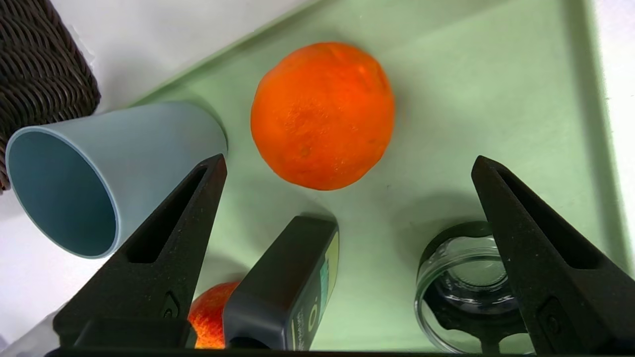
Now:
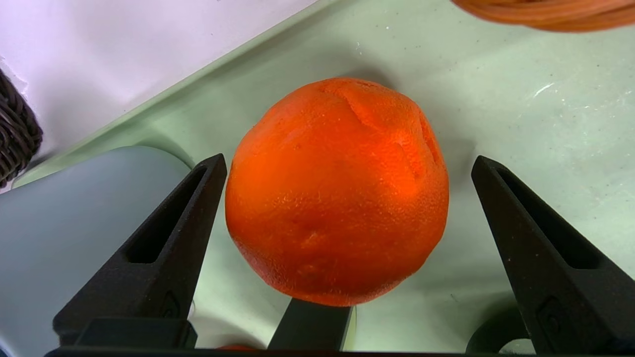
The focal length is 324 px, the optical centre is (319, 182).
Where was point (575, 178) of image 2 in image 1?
[490, 122]
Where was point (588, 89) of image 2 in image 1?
[493, 57]
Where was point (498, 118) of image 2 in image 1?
[437, 79]
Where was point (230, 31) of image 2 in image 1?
[254, 17]
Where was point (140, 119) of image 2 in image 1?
[182, 82]
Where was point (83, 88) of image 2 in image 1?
[139, 59]
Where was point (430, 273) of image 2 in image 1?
[394, 203]
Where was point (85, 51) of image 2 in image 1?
[145, 32]
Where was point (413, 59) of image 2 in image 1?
[380, 38]
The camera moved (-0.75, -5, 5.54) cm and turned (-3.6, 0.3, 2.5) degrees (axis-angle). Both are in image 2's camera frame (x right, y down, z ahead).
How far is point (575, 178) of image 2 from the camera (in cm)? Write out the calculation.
Same point in image 1: (490, 122)
Lens distortion: small
Without the rotation = (490, 122) rotated by (3.6, -0.3, -2.5) degrees = (487, 93)
Disparity in x = 487 - 575 = -88 px
Pixels from centre = 487 - 319 = 168 px
Depth = (focal length × move right - pixels from centre × move ahead) / disparity = (324 × (-0.75) - 168 × 5.54) / (-88) = (-243 - 930.72) / (-88) = -1173.72 / (-88) = 13.3 cm
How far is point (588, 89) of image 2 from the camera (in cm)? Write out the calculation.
Same point in image 1: (493, 57)
Lens distortion: small
Without the rotation = (493, 57) rotated by (3.6, -0.3, -2.5) degrees = (489, 26)
Disparity in x = 489 - 588 = -99 px
Pixels from centre = 489 - 319 = 170 px
Depth = (focal length × move right - pixels from centre × move ahead) / disparity = (324 × (-0.75) - 170 × 5.54) / (-99) = (-243 - 941.8) / (-99) = -1184.8 / (-99) = 12.0 cm
